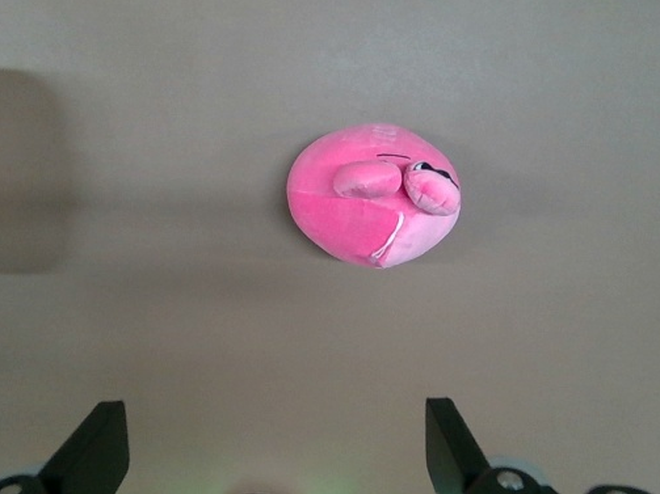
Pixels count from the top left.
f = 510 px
how should the end effector move to reach the pink plush toy located at (373,190), relative to itself
Roughly is fine.
Estimate: 7 cm to the right, 6 cm up and 29 cm forward.
